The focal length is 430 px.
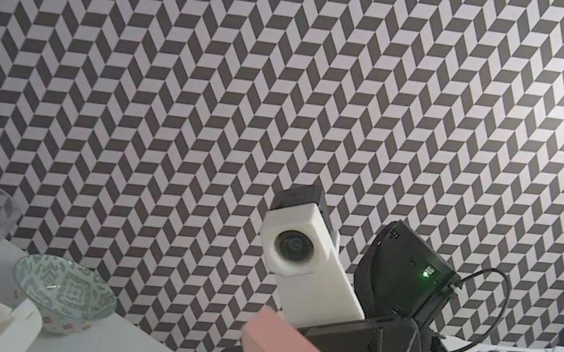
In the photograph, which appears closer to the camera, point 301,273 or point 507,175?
point 301,273

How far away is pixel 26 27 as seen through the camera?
0.72 metres

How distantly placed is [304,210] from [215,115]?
49.4cm

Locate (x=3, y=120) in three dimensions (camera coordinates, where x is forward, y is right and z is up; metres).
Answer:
(0.737, -0.403, 0.064)

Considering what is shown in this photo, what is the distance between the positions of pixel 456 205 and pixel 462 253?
8.0cm

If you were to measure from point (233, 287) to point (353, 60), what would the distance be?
39.4 centimetres

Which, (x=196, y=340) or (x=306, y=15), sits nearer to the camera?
(x=306, y=15)

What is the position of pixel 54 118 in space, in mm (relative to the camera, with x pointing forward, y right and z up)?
(733, -331, 69)

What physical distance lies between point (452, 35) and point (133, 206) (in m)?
0.55

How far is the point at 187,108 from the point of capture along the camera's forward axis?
0.72m

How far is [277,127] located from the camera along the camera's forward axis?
2.315 feet

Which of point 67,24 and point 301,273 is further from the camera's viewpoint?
point 67,24

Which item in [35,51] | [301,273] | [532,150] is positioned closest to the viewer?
[301,273]

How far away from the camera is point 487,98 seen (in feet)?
2.19

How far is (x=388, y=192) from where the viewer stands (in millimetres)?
698

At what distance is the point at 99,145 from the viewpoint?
2.406 feet

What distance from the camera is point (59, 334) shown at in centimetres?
57.9

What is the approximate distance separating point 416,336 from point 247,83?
0.53 metres

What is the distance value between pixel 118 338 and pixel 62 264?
0.401 ft

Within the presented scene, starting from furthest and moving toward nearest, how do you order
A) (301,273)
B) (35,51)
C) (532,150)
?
1. (35,51)
2. (532,150)
3. (301,273)

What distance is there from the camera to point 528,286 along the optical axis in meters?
0.69

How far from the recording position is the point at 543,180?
2.194 feet

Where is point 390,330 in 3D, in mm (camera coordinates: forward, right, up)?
(228, 62, -82)
